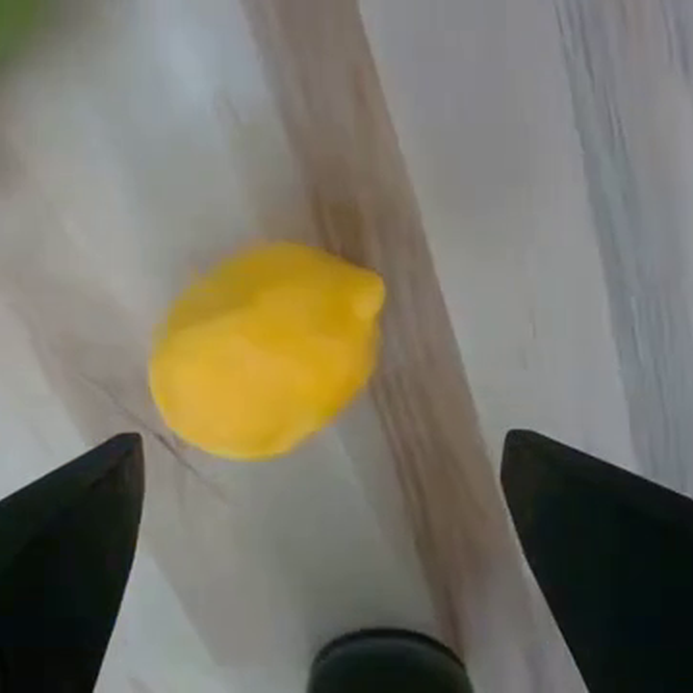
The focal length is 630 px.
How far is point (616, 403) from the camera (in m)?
0.192
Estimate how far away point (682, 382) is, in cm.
18.7
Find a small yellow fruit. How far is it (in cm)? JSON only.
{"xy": [264, 351], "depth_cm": 14.9}
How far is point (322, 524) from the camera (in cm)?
22.6
